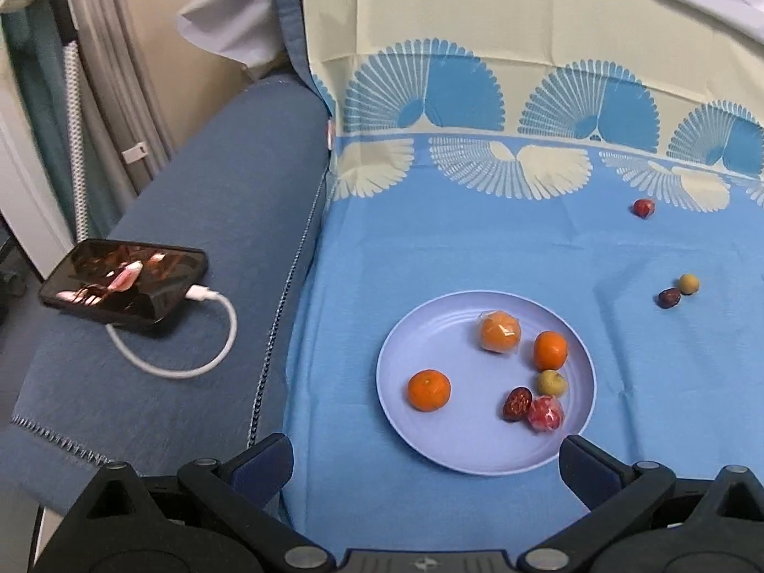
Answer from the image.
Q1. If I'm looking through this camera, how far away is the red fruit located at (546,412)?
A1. Roughly 12.9 inches from the viewpoint.

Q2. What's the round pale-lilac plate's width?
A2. Around 7.8 inches across.

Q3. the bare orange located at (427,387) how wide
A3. 1.4 inches

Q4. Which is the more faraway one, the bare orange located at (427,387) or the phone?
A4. The bare orange is more distant.

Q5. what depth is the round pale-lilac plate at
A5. Somewhere near 13.5 inches.

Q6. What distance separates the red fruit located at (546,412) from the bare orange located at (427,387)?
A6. The distance is about 4.0 inches.

